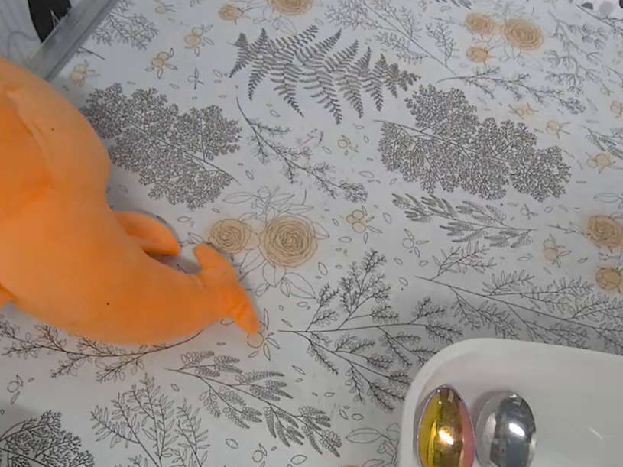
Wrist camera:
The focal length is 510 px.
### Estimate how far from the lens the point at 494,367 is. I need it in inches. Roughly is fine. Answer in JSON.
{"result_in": 11}

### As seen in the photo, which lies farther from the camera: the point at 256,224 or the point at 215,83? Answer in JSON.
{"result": "point at 215,83"}

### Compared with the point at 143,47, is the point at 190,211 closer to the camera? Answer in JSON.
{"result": true}

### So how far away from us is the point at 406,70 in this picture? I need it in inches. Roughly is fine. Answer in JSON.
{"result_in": 18}

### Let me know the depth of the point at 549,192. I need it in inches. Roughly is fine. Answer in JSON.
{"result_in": 16}

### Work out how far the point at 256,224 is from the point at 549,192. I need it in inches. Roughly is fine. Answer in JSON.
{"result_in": 9}

